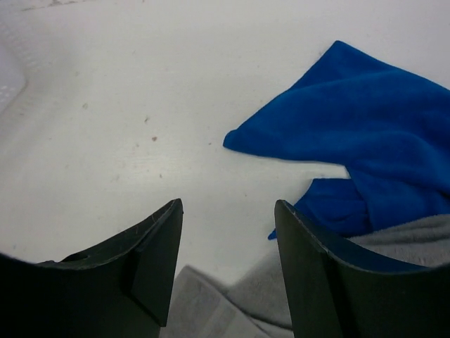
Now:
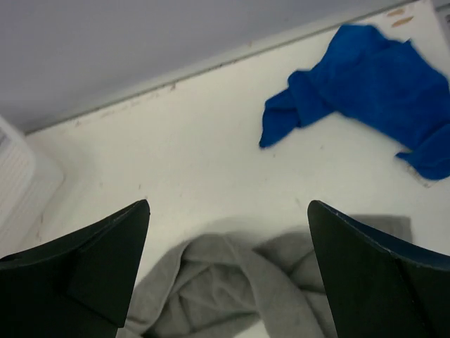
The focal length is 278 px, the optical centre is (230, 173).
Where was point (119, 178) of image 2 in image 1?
[116, 101]
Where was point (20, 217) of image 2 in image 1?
out of view
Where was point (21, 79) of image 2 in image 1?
out of view
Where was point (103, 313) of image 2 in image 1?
on the gripper
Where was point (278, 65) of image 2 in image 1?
out of view
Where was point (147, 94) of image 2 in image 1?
out of view
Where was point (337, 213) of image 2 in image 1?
on the gripper
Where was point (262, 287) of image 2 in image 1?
hidden
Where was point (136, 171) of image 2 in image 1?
[145, 95]
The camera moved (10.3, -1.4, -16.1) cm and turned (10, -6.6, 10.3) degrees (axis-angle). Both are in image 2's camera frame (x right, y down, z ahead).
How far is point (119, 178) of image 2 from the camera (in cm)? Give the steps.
Match in image 1: (116, 101)
Lens distortion: small
Corrected for the turn = (116, 101) rotated by (-10, 6.6, -10.3) degrees = (148, 170)
Shift in x = 148 - 119 = 29 px
Pixels from centre = 148 - 230 = -82 px
Depth = (focal length * move right - pixels from centre * move ahead) / shift = (278 * 10.3 - (-82) * (-16.1)) / 29 = (2863.4 - 1320.2) / 29 = 1543.2 / 29 = 53.2 cm
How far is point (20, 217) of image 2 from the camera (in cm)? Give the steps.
Match in image 1: out of view, so can't triangulate
Depth by eye ~ 51.2 cm
